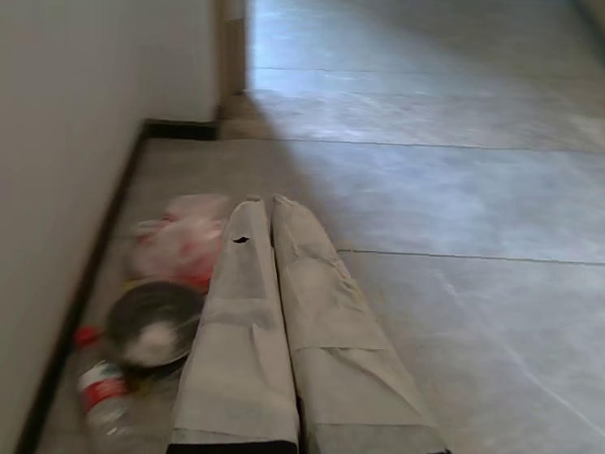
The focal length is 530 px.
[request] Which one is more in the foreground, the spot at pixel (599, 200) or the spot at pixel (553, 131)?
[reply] the spot at pixel (599, 200)
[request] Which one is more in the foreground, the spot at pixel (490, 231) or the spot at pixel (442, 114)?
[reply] the spot at pixel (490, 231)
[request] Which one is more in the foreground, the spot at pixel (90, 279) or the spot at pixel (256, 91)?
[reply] the spot at pixel (90, 279)
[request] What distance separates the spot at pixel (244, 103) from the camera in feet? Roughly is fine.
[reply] 5 ft
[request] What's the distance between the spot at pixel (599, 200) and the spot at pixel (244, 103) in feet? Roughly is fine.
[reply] 3 ft
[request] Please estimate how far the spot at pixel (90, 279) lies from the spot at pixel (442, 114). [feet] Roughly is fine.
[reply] 3 ft
